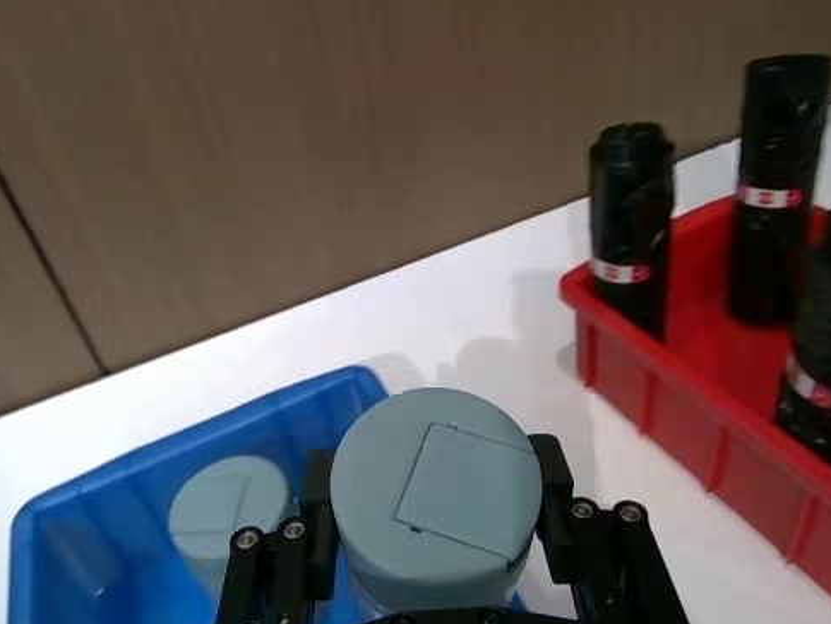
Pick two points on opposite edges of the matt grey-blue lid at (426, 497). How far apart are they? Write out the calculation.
True size: about 5.0 cm
Endpoints: (333, 502), (540, 493)
Apparent size = sqrt((540 - 333)^2 + (502 - 493)^2) = 207 px
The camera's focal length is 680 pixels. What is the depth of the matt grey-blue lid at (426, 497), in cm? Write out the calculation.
Depth = focal length * true size / apparent size = 680 * 5.0 / 207 = 16.4 cm
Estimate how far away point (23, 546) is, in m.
0.283
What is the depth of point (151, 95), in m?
0.416
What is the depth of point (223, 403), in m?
0.446
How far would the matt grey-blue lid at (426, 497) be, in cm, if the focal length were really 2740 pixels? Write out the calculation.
Depth = focal length * true size / apparent size = 2740 * 5.0 / 207 = 66.2 cm
